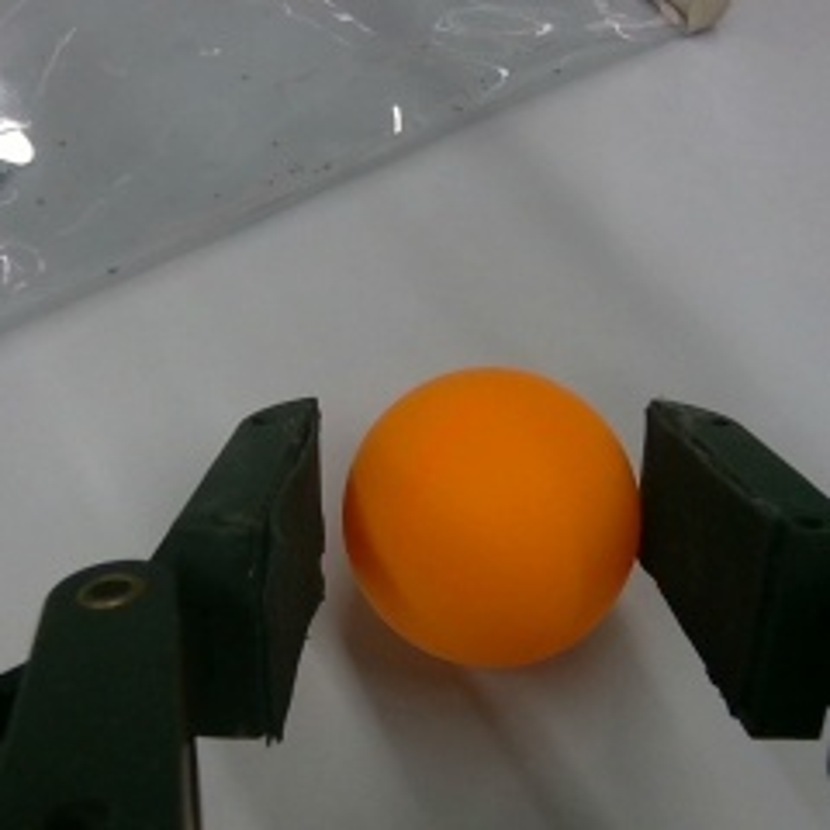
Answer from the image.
Along the viewing direction, how far away is the orange ball? Answer in mm.
About 79 mm.
How wide should I open the fingers to get around the orange ball? Answer in mm.
About 34 mm.
